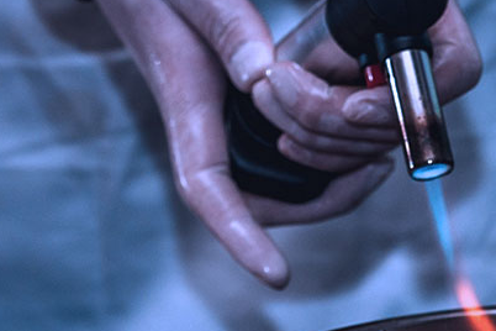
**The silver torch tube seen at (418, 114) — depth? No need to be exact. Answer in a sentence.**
From the lens, the silver torch tube seen at (418, 114) is about 75 cm away.

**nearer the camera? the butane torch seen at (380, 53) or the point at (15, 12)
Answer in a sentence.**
When the butane torch seen at (380, 53) and the point at (15, 12) are compared by distance to the camera, the closer is the butane torch seen at (380, 53).

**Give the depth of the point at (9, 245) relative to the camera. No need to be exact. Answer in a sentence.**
From the viewpoint of this photo, the point at (9, 245) is 119 cm away.

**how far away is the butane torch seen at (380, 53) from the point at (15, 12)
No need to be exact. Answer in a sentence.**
A string stretched from the point at (15, 12) to the butane torch seen at (380, 53) would measure 43 cm.

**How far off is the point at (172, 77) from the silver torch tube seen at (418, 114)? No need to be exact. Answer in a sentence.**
Taking depth into account, the silver torch tube seen at (418, 114) and the point at (172, 77) are 25 cm apart.

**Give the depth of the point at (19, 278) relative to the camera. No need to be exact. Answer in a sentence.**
Relative to the camera, the point at (19, 278) sits at a depth of 120 cm.

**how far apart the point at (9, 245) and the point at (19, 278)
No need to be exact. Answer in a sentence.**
distance from the point at (9, 245) to the point at (19, 278) is roughly 2 cm

